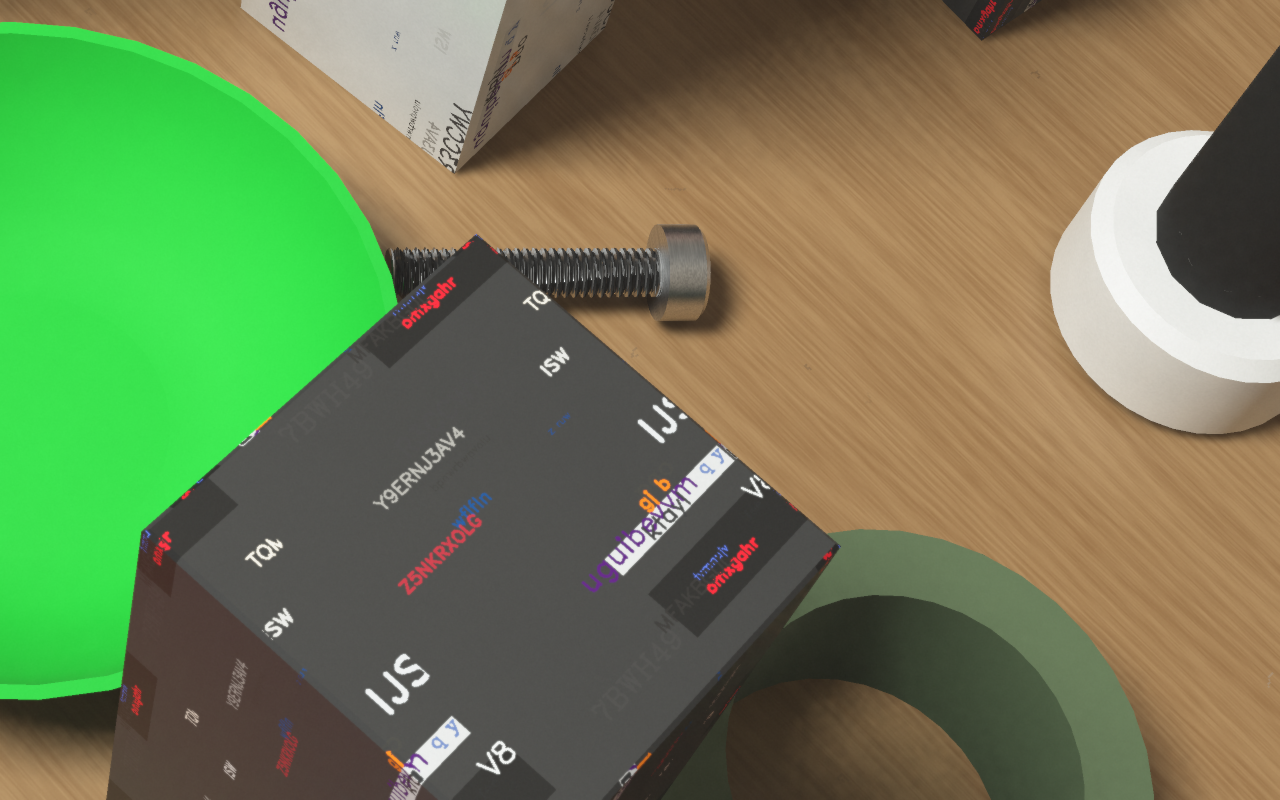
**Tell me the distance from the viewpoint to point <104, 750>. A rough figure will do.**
Around 53 cm.

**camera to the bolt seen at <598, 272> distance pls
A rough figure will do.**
Around 59 cm.

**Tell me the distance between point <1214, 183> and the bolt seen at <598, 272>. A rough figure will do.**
Around 14 cm.

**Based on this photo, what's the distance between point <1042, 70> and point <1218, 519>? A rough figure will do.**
Around 13 cm.

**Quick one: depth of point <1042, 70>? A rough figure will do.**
Around 67 cm.

